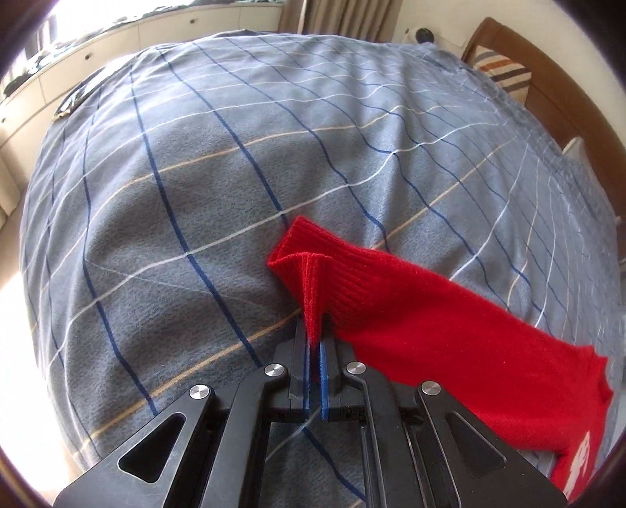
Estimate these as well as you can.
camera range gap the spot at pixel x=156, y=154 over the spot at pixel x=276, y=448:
39 mm
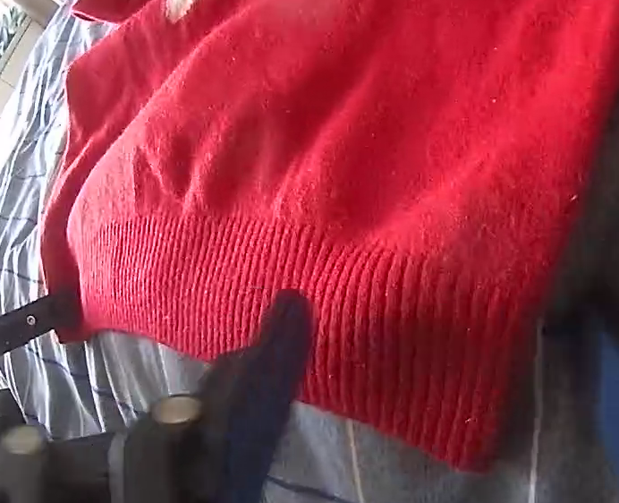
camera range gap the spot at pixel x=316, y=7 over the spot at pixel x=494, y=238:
72 mm
